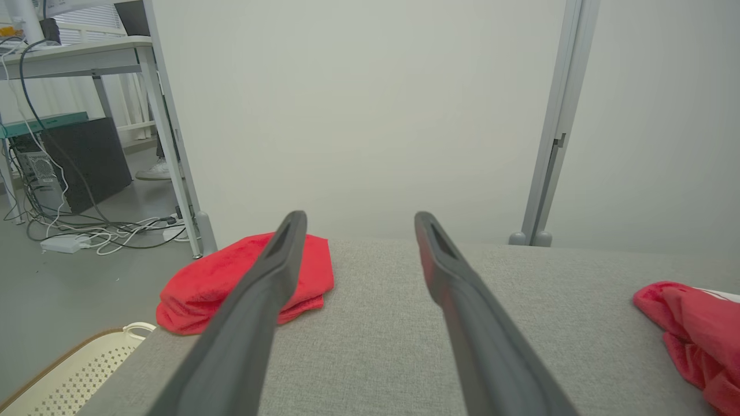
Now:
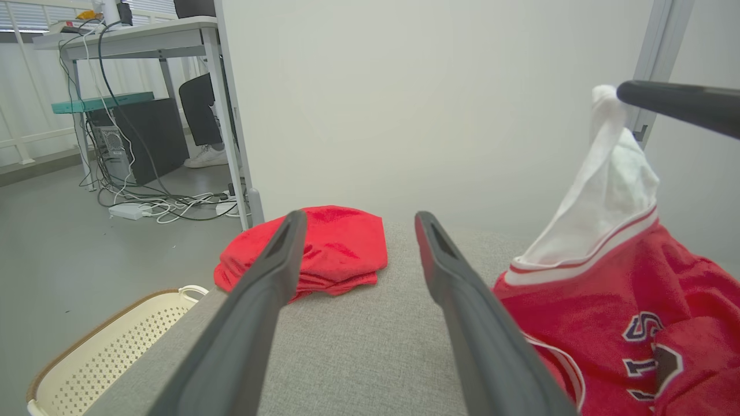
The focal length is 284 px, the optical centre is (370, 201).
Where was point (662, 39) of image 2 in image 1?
[573, 57]
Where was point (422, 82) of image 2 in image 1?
[365, 101]
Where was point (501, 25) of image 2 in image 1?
[433, 47]
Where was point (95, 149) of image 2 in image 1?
[20, 177]
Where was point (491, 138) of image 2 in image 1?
[432, 151]
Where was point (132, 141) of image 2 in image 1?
[64, 166]
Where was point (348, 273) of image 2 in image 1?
[295, 299]
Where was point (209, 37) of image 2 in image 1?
[145, 56]
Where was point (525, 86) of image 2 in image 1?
[459, 103]
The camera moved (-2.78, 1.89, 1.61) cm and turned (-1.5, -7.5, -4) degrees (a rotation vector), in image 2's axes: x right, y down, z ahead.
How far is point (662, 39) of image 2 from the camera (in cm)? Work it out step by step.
In image 1: (573, 57)
Lens distortion: too large to triangulate
Depth ≈ 50.3 cm
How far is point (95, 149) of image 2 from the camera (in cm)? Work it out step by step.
In image 1: (20, 177)
Lens distortion: too large to triangulate
Depth ≈ 153.1 cm
